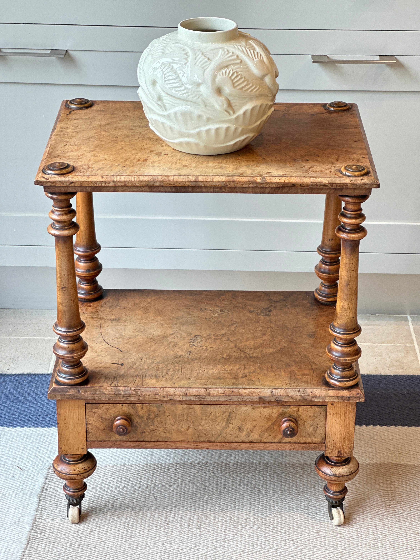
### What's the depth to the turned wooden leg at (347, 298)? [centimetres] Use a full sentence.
Seen from the camera, the turned wooden leg at (347, 298) lies at a depth of 170 cm.

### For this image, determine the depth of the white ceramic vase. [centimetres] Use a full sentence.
The distance from the camera to the white ceramic vase comes out to 157 cm.

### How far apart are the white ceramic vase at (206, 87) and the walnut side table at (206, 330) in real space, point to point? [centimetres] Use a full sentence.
The straight-line distance between the white ceramic vase at (206, 87) and the walnut side table at (206, 330) is 53 cm.

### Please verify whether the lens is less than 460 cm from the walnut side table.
yes

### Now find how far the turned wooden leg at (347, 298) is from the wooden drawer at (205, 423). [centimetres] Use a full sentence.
The actual distance between the wooden drawer at (205, 423) and the turned wooden leg at (347, 298) is close to 35 cm.

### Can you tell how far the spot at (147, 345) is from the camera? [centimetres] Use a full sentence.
The spot at (147, 345) lies at roughly 187 cm from the camera.

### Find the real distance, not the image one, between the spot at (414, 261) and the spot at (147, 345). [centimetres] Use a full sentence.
The spot at (414, 261) and the spot at (147, 345) are 78 cm apart.

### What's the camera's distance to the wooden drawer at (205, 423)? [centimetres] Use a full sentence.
The z-distance from the camera to the wooden drawer at (205, 423) is 181 cm.

